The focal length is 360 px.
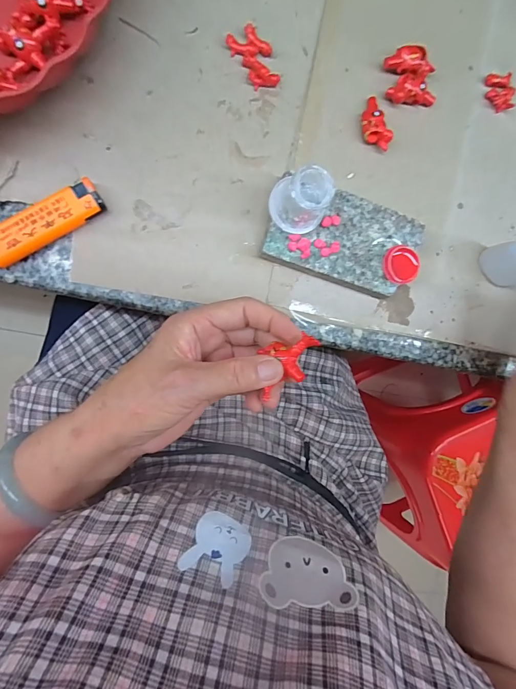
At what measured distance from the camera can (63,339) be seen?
349 mm

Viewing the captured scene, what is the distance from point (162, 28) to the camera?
250 mm

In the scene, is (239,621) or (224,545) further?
(224,545)

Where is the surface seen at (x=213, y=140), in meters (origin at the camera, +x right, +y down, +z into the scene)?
(-0.032, -0.146, 0.260)

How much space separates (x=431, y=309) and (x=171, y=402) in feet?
0.710

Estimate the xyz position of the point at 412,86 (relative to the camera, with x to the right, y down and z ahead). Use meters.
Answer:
(0.113, -0.188, 0.266)

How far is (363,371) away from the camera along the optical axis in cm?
89.4

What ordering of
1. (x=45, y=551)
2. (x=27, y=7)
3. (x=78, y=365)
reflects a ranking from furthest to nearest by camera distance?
1. (x=78, y=365)
2. (x=27, y=7)
3. (x=45, y=551)

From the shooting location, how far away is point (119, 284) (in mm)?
257

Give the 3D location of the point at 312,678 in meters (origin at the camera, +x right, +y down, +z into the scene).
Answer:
(0.023, 0.142, 0.155)

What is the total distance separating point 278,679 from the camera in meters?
0.156

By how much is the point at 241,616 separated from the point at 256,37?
1.170 ft

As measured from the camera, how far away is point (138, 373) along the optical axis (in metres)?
0.207

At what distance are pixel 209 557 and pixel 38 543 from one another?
0.087m

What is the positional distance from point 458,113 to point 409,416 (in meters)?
0.511

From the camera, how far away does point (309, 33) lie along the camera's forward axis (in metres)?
0.264

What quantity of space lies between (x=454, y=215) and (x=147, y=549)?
31.5cm

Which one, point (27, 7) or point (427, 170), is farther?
point (427, 170)

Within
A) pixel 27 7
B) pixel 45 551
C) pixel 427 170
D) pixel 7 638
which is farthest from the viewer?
pixel 427 170

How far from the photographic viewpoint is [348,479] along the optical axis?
14.52 inches

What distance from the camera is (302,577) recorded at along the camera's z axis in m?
0.197

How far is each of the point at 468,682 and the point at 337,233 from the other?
267 millimetres

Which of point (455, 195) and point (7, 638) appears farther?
point (455, 195)
